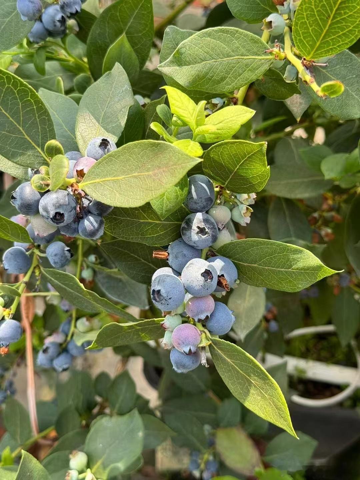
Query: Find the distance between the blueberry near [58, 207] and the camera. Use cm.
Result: 27.2 cm.
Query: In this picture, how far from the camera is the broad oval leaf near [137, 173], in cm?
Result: 25.6 cm.
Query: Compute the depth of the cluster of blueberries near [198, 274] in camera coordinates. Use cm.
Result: 27.0 cm.
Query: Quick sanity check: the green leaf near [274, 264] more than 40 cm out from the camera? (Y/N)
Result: N.
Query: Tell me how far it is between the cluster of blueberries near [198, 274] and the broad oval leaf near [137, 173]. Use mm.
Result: 51 mm.
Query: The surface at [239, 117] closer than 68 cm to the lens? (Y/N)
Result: Y.
